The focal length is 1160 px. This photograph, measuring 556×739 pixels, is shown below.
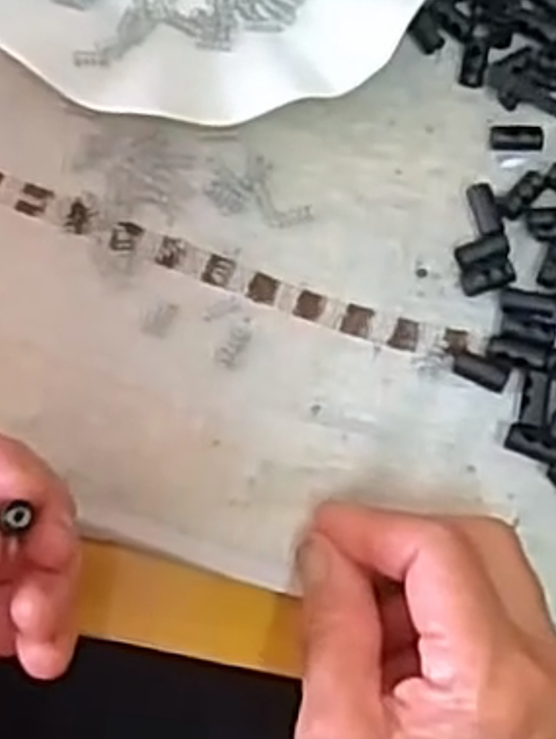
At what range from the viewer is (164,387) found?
15.39 inches

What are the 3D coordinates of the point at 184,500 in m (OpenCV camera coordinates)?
(-0.030, 0.041, 0.383)

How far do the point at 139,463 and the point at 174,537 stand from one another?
2.6cm

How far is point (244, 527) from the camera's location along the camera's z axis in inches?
15.03

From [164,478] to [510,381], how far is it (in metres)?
0.12

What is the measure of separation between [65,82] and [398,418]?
160mm

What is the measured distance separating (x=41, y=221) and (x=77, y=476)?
90mm

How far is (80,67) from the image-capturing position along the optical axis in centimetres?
39.2

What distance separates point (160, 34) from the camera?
16.11 inches

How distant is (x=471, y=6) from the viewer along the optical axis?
0.41m

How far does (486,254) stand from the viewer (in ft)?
1.31

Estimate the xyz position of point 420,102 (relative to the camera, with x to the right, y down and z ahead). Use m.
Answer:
(0.052, -0.097, 0.414)

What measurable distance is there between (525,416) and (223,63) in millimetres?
159

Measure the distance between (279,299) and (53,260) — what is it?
79mm

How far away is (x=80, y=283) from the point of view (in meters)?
0.40

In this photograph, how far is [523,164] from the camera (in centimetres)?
40.9

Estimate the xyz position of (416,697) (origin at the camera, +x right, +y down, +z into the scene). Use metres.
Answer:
(0.037, 0.086, 0.327)

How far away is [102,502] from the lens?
1.247ft
